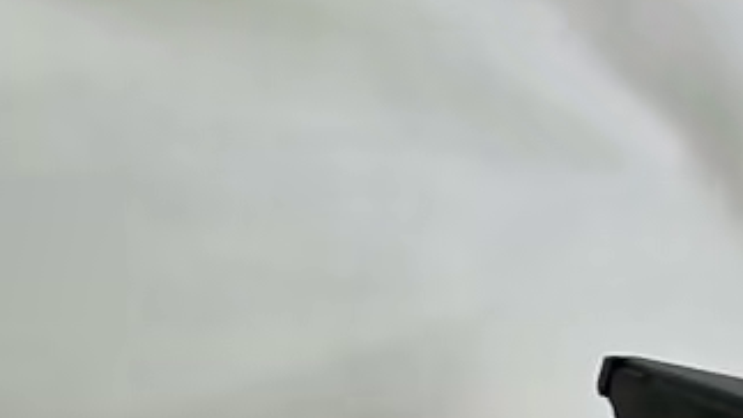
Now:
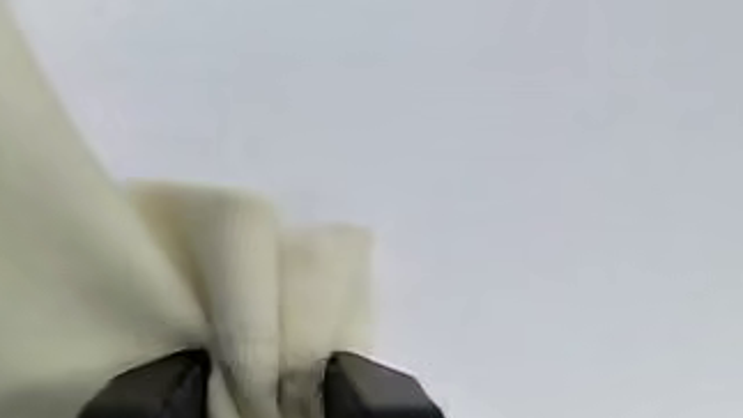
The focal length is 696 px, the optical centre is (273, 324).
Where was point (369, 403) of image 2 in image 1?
on the gripper
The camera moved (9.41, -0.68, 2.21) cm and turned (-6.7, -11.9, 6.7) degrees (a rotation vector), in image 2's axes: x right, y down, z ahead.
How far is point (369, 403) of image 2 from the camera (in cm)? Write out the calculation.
Same point in image 1: it moves with the camera, so can't triangulate
Depth by eye ≈ 7.3 cm
